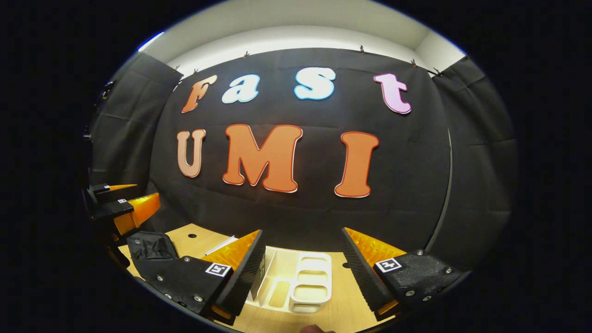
Prompt: If you stretched a string from the rack located at (303, 282) straight to point (419, 200), how long would it be (inches)?
Response: 24.5

Prompt: The rack located at (303, 282): more than 8 inches from the lens or not? Yes or no?
Response: yes

Prompt: What's the distance from my viewpoint to point (373, 76) (inches)?
Response: 19.6

Prompt: Where along the depth axis is point (175, 177), counting from the camera (inches)?
Response: 28.0

Prompt: Compute the norm of the vector from point (399, 156) to point (290, 90). [inches]
Response: 22.6

Prompt: What depth does the camera see point (399, 156) at (inches)?
Response: 20.1

Prompt: how far away is point (312, 271) from the camera in this shot
[inches]
Response: 13.0

Prompt: please estimate depth for point (290, 90)
[inches]
Response: 22.6

